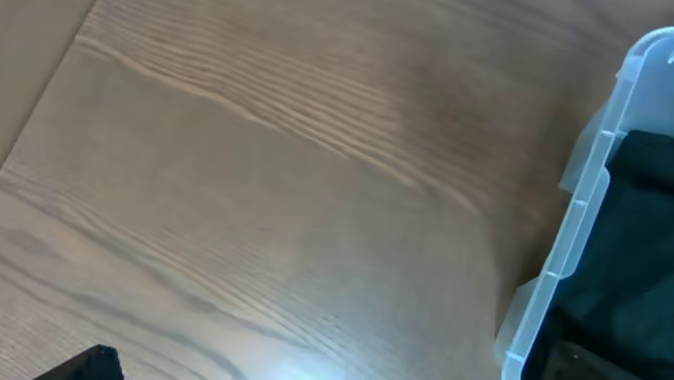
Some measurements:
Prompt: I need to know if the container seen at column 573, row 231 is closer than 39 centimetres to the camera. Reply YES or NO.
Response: YES

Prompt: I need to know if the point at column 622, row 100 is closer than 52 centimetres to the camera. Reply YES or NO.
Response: YES

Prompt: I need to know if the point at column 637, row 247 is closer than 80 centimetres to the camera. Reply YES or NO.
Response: YES

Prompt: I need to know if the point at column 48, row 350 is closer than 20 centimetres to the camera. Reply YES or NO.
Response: NO

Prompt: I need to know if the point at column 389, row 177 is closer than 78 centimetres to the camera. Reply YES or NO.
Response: YES

